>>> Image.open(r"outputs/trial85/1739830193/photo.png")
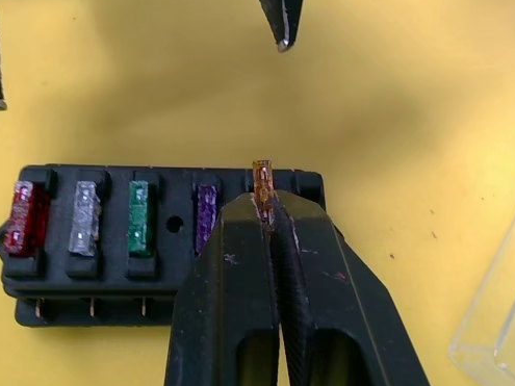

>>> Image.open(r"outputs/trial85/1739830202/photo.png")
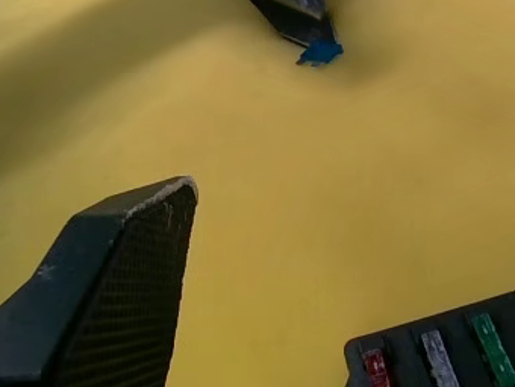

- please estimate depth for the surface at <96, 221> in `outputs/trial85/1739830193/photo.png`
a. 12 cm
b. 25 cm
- a
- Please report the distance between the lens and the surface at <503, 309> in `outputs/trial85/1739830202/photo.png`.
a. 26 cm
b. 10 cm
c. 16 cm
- c
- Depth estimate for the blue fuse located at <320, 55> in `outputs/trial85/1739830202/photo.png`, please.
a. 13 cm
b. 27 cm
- b
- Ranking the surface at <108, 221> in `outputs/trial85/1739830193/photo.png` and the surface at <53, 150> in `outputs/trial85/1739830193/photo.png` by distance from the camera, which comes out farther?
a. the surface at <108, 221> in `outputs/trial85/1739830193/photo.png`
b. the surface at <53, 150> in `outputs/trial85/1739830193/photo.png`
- b
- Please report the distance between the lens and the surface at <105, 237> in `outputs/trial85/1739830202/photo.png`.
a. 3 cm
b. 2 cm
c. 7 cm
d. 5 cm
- c
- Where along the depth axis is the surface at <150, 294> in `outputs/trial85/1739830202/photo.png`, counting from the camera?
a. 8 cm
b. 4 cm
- a
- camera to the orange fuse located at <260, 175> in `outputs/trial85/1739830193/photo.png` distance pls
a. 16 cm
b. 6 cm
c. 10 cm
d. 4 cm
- c
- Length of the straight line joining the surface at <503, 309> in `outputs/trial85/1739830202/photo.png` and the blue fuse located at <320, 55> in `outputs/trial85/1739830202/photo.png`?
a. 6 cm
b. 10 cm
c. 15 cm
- c
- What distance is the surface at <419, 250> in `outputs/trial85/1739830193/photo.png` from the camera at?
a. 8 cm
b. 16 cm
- b
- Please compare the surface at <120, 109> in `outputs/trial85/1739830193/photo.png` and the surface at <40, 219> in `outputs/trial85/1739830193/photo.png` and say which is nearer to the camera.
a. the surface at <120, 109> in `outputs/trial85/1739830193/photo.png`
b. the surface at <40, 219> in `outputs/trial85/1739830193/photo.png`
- b
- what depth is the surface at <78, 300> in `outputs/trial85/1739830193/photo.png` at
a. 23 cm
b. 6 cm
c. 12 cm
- c
